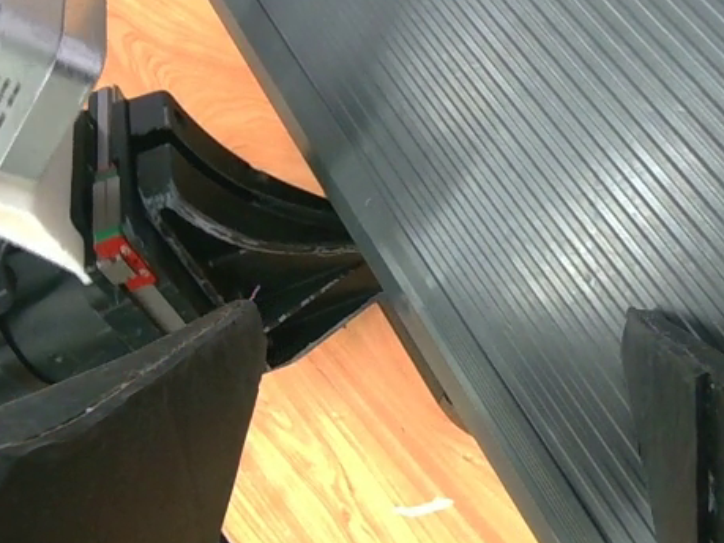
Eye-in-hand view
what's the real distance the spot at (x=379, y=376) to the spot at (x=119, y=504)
Just about 224 mm.
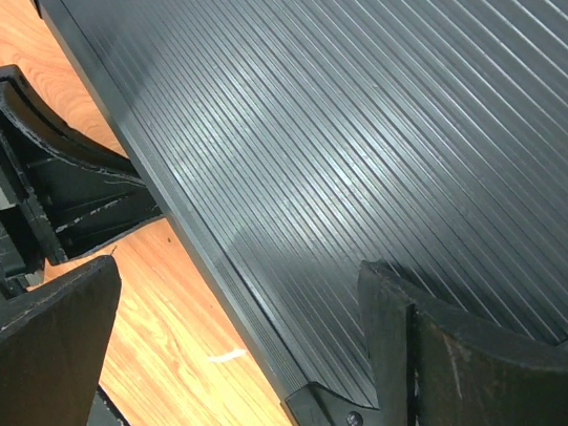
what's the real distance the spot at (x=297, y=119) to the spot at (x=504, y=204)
Just about 73 mm.
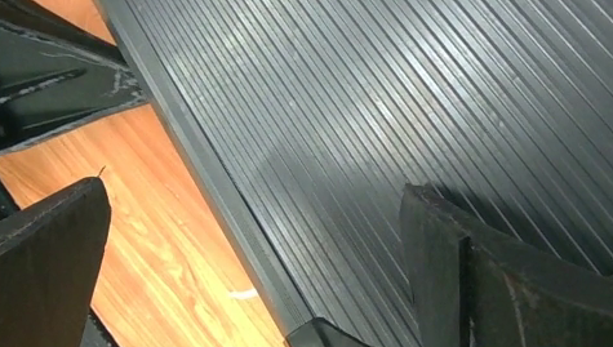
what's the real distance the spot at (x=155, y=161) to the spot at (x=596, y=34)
Just about 267 mm.
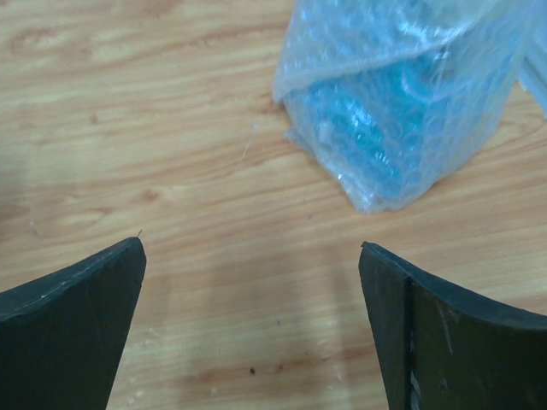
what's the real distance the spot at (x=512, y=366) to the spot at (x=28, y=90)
Just about 341 mm.
